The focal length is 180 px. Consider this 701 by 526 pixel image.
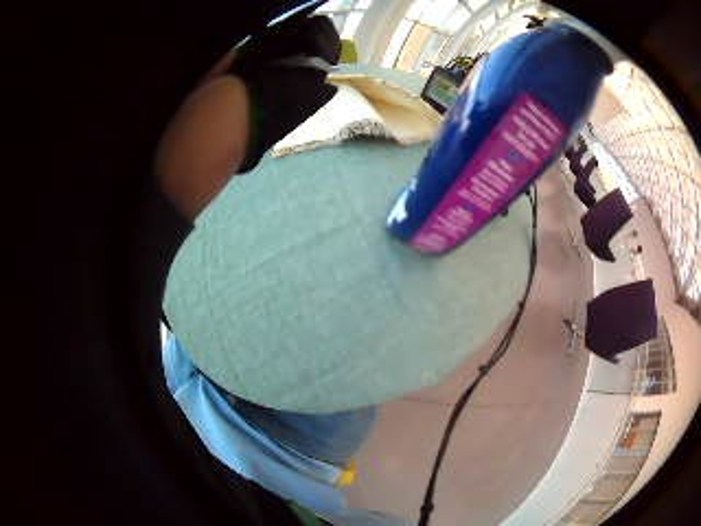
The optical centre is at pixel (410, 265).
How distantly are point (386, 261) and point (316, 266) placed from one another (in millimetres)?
71

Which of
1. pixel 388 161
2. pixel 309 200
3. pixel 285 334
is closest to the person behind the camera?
pixel 285 334

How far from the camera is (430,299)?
19.1 cm

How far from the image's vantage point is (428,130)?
10.41 inches

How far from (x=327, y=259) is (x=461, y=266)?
0.502 feet

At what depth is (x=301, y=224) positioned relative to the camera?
16.1 cm

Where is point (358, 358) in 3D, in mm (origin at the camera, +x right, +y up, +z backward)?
(-49, -86, -147)

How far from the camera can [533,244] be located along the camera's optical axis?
0.949ft

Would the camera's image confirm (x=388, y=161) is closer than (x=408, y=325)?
No

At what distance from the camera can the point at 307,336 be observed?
0.444ft

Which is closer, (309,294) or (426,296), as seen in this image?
(309,294)

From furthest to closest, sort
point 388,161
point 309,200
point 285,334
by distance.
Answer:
point 388,161
point 309,200
point 285,334

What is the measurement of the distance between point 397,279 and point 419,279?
0.081 feet

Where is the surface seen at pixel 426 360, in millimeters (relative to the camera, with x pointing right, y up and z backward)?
(16, -100, -170)

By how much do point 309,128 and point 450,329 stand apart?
336 millimetres

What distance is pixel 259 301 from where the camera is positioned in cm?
12.6

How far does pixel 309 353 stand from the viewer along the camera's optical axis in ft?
0.43

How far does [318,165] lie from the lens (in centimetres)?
18.6

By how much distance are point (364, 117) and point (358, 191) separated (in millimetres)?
119

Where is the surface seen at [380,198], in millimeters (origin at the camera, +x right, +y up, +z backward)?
(-37, 80, -203)

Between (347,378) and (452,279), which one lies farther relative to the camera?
(452,279)

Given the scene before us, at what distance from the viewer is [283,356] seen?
0.395 feet

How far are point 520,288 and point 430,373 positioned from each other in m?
0.19
